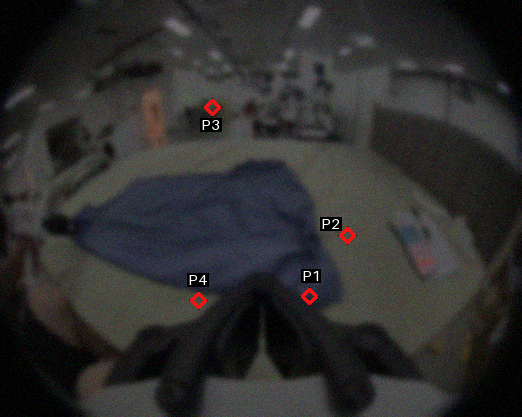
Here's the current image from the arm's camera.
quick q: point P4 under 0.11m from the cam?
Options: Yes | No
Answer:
No
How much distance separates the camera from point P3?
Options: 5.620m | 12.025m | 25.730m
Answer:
5.620m
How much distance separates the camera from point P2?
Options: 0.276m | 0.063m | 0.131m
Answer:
0.276m
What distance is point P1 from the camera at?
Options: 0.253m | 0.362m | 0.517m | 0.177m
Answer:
0.177m
